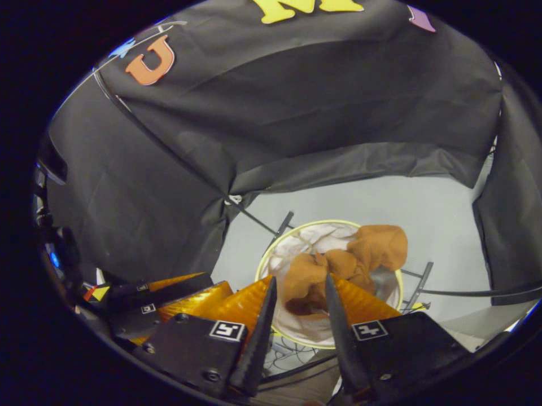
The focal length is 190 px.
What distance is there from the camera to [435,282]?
50.5 centimetres

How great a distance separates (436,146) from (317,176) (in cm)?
76.3

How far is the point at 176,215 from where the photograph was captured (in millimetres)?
1050

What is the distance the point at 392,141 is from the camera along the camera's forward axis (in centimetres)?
73.0

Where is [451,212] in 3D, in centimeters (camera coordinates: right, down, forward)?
(92.5, 4.8, 58.5)

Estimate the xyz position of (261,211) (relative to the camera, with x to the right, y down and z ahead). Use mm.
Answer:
(-69, 68, 1251)

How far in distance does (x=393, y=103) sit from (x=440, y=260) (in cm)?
86.7

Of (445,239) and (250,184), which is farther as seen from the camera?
(250,184)

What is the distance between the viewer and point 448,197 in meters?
0.622

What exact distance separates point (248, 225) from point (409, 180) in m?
1.107

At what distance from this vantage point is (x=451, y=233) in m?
0.551

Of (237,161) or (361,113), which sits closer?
(361,113)

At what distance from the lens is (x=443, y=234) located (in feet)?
1.893

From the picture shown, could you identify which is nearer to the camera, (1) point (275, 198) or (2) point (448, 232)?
(2) point (448, 232)

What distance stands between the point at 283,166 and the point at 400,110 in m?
0.752

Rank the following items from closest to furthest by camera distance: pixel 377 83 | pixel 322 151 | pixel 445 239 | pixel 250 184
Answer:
pixel 377 83, pixel 445 239, pixel 322 151, pixel 250 184

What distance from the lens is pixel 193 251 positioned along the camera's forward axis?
1132 mm

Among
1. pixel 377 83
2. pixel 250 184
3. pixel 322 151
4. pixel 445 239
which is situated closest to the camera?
pixel 377 83

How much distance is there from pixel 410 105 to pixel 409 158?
371mm

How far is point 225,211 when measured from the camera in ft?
3.987

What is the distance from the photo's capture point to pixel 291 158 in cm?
104.0

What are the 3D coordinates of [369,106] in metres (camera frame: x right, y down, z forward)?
(0.394, -0.476, 0.581)

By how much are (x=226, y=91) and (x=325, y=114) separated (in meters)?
0.442
